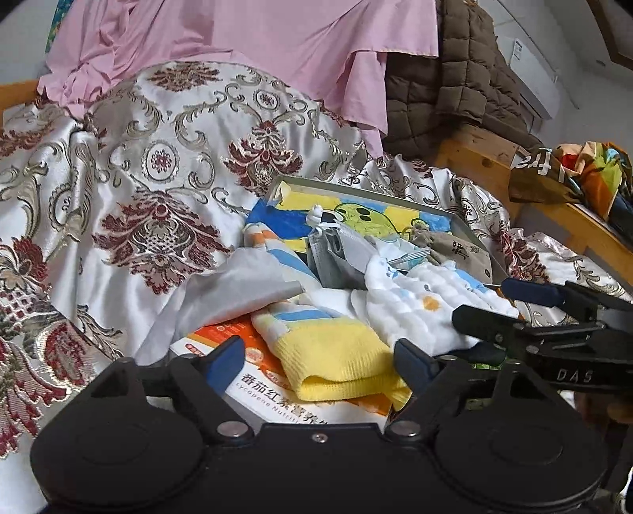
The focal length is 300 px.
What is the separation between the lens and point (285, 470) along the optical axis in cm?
4.8

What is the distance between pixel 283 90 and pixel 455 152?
48.6cm

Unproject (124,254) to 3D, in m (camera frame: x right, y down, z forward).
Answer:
(-0.194, -0.018, 0.246)

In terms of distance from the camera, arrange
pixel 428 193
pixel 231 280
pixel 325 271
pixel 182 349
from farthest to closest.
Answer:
pixel 428 193
pixel 325 271
pixel 231 280
pixel 182 349

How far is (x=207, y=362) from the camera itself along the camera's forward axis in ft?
0.349

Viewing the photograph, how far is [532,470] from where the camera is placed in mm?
37

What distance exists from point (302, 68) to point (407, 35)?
38.2 cm

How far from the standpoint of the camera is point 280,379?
0.157 metres

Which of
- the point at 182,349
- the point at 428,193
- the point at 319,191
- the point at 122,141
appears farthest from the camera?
the point at 428,193

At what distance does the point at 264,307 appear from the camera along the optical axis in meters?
0.190

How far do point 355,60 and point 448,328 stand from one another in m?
0.804

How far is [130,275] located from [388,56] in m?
0.874

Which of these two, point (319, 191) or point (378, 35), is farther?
point (378, 35)

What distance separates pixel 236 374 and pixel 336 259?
0.462ft

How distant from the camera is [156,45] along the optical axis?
608 mm

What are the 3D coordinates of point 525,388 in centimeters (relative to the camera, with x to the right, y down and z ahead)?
(6.8, 3.8, 7.5)

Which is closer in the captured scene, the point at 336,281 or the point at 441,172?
the point at 336,281

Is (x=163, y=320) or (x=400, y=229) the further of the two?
(x=400, y=229)

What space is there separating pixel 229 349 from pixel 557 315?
1.552 feet

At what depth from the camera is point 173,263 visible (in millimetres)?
264

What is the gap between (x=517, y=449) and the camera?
44mm

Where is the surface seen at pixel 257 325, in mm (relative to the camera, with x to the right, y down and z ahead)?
(-38, 33, 177)

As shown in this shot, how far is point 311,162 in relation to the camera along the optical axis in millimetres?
574
